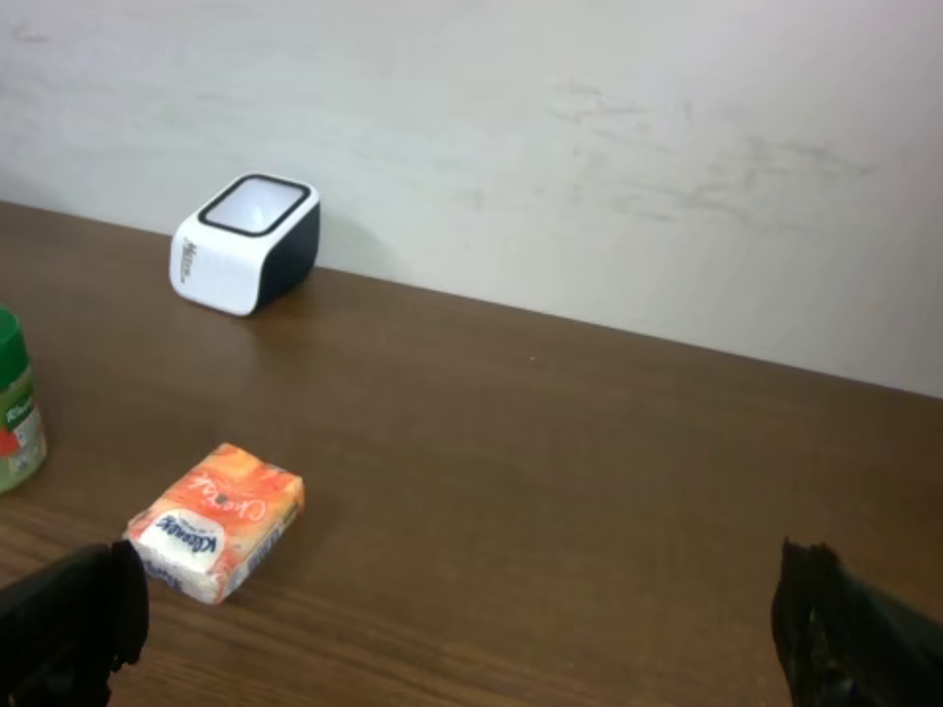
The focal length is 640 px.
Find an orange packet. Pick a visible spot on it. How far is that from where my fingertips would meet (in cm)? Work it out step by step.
Where the fingertips would meet: pixel (440, 585), depth ≈ 9.5 cm
Orange packet: pixel (205, 533), depth ≈ 29.2 cm
Forward = object depth - fingertip depth = 29.2 - 9.5 = 19.7 cm
Right of the fingertips ≈ -10.9 cm
Down from the fingertips ≈ 4.9 cm
Distance = √(forward² + right² + down²) = √(19.7² + (-10.9)² + 4.9²) = 23.0 cm
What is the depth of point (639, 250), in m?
0.59
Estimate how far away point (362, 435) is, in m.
0.42
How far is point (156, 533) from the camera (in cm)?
28.7
